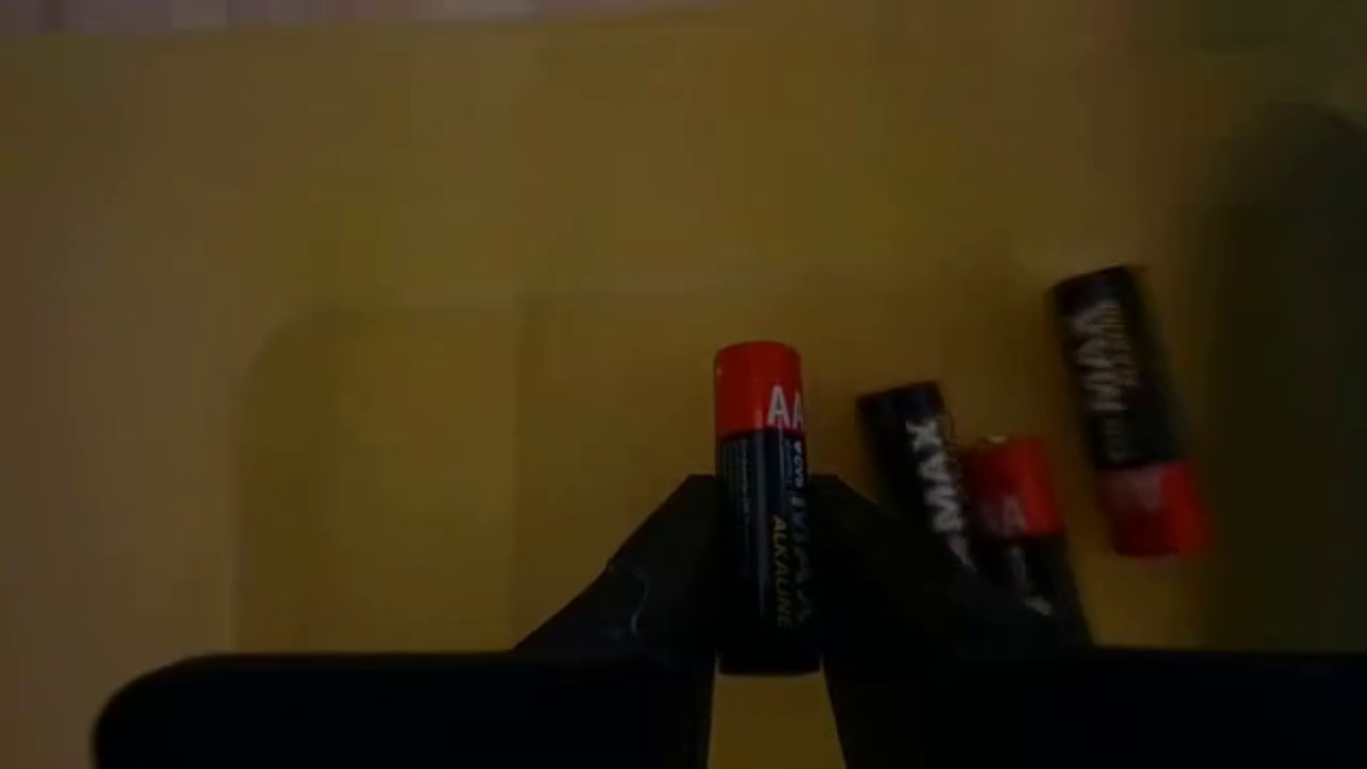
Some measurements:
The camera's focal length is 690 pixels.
How wide should I open the fingers to get around the red cap (centimetres)?
=> around 1.1 centimeters
distance from camera to the red cap (centimetres)?
=> around 9.3 centimeters
